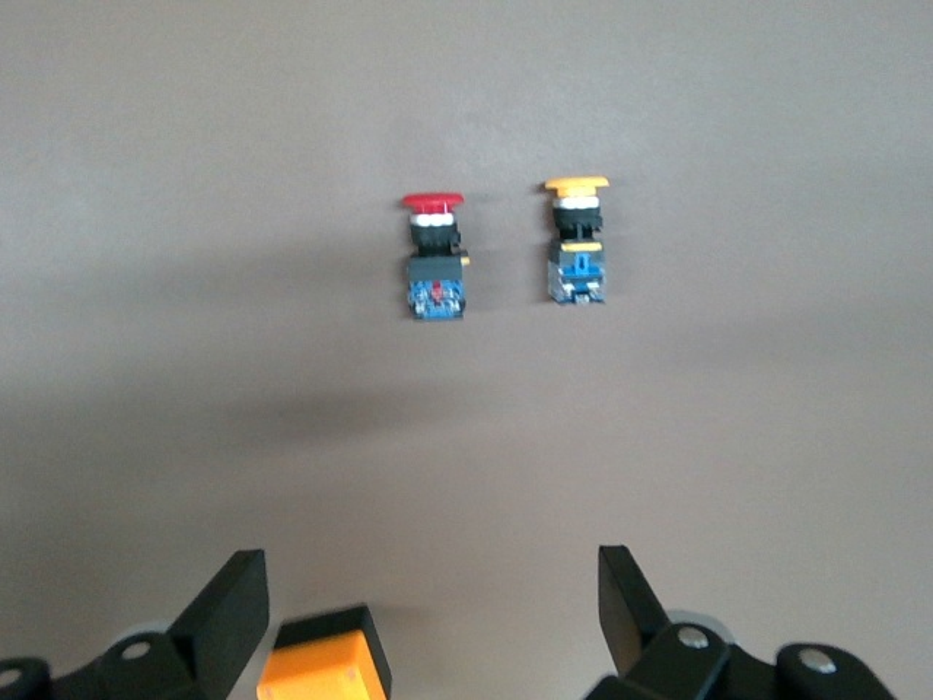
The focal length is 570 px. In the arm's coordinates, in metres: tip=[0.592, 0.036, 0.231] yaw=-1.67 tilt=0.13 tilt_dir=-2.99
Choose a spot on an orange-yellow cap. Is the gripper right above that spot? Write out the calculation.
Orange-yellow cap: pixel (579, 241)
Spot straight below the gripper: (439, 358)
Error right in the image ≈ 0.088 m
Error up in the image ≈ 0.080 m
Image right, in the arm's axes = (cos(yaw), sin(yaw)) = (cos(-1.67), sin(-1.67)) = (-0.099, -0.995)
Image up, in the arm's axes = (-sin(yaw), cos(yaw)) = (0.995, -0.099)
Move = error right × image right + error up × image up = 0.088 × (-0.099, -0.995) + 0.080 × (0.995, -0.099) = (0.071, -0.095) m
Goal = tip + move = (0.592, 0.036) + (0.071, -0.095) = (0.663, -0.059) m
Distance to move = √(0.071² + (-0.095)²) = 0.119 m
Lined up (within 0.02 m)? 0.119 ≥ 0.02, so no
